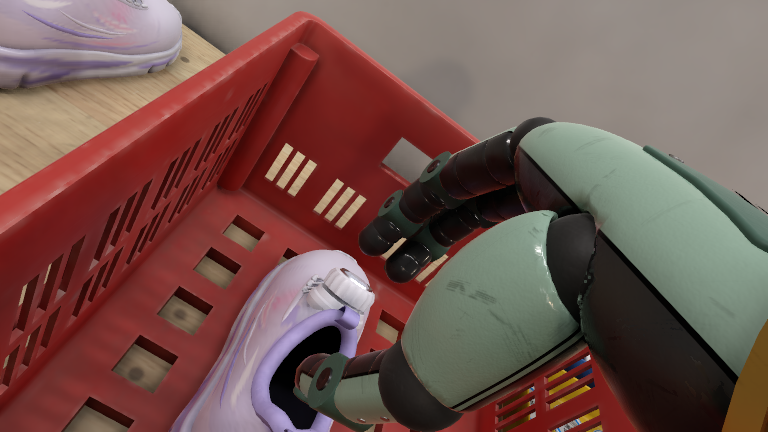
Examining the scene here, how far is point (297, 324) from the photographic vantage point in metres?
0.245

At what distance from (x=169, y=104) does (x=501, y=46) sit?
14.88 inches

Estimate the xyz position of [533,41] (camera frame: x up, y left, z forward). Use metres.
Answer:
(0.171, -0.147, 0.474)

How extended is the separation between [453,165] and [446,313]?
0.219 feet

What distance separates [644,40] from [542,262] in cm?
47.0

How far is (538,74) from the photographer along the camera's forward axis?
0.490 meters

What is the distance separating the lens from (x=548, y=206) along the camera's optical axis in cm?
8.8

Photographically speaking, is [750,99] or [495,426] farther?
[750,99]

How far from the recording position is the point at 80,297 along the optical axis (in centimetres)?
23.9

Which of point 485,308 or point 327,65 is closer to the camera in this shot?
point 485,308

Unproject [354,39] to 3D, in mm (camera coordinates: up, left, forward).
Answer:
(186, 31, 510)

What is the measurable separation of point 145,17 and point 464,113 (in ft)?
1.051

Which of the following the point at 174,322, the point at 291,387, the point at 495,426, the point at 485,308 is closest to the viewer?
the point at 485,308

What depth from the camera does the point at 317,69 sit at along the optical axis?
1.097 ft

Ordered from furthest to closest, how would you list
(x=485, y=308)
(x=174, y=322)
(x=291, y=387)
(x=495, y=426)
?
(x=495, y=426), (x=174, y=322), (x=291, y=387), (x=485, y=308)

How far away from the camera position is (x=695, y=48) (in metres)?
0.448

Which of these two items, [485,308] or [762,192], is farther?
[762,192]

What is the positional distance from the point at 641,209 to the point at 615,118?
48.5 cm

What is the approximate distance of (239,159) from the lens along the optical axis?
371 millimetres

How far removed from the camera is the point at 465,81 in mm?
510

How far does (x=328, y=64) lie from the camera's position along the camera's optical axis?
1.085 ft

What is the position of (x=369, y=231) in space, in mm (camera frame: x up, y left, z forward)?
(-5, 5, 165)

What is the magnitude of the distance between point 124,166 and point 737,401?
0.181m
